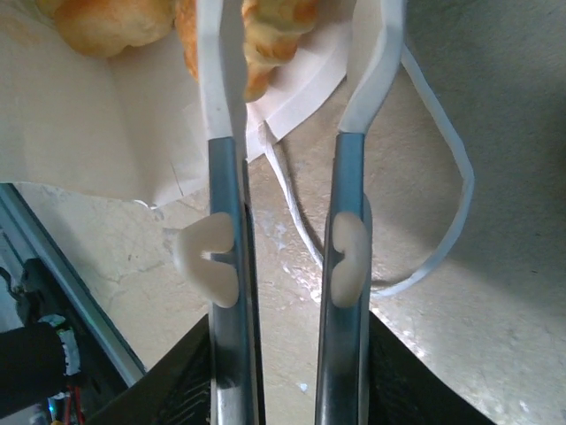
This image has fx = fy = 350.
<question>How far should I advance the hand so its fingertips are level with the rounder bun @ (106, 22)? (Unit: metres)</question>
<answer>0.148 metres or so.</answer>
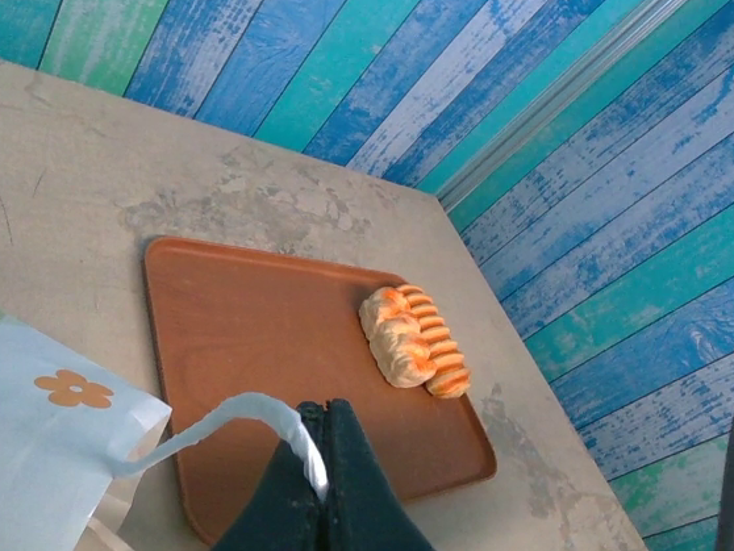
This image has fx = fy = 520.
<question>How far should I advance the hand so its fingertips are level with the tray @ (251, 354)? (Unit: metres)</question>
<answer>0.298 metres or so.</answer>
